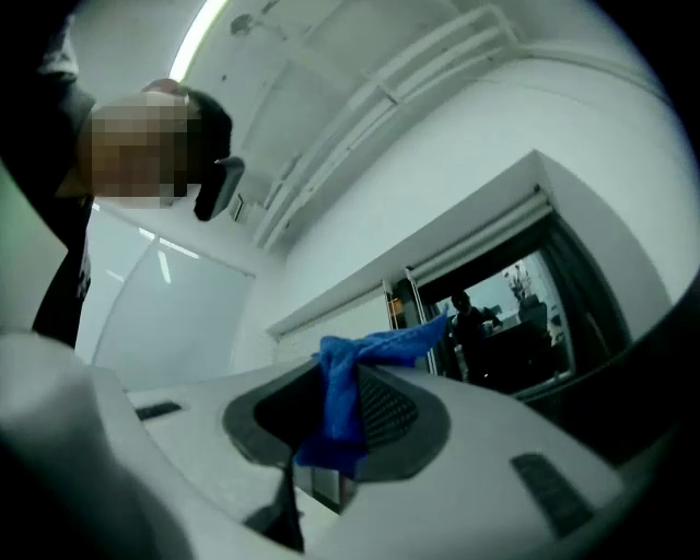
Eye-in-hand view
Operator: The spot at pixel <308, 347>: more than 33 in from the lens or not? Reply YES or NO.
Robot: YES
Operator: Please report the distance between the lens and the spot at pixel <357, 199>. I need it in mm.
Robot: 1150 mm
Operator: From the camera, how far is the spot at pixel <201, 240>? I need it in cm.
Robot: 141.6 cm
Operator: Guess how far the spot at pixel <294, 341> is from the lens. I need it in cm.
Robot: 129.7 cm
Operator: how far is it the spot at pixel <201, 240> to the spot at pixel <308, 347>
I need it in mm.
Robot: 1561 mm
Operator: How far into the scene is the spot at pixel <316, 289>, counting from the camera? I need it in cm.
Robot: 102.7 cm
